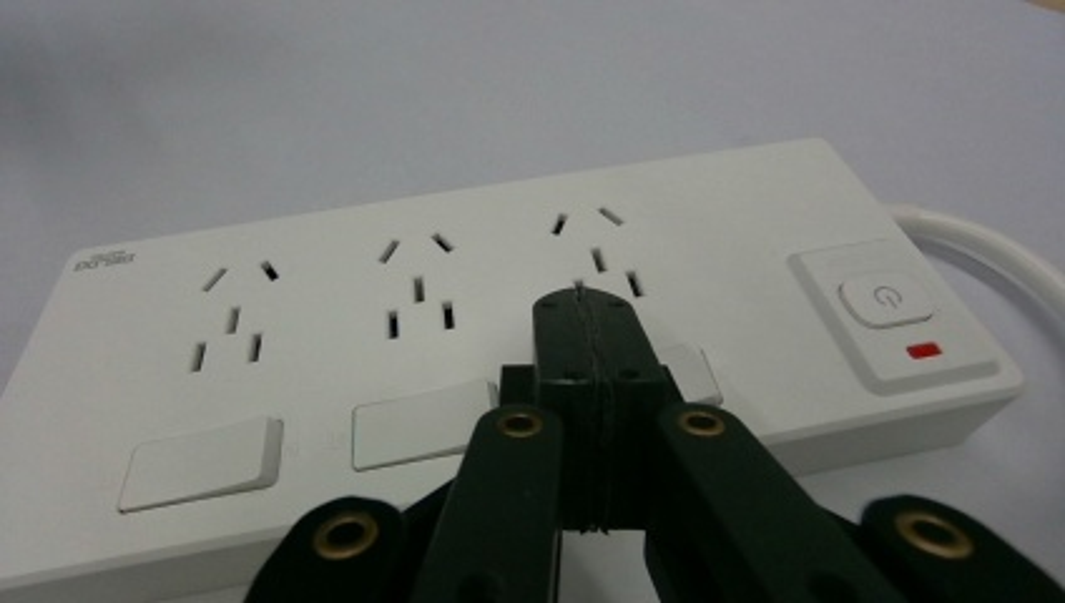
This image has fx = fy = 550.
Input: Suppose the power strip gets packed so it sits right over the power button seen at x=885, y=297. In the photo, does the power strip move left or right?
Output: right
Input: Should a planner that only sees the right half of the picture be able to grasp the power strip?
Output: no
Input: On a centred gripper, which side is a bumper pad against the power button seen at x=885, y=297 least needed, right or left?
Output: left
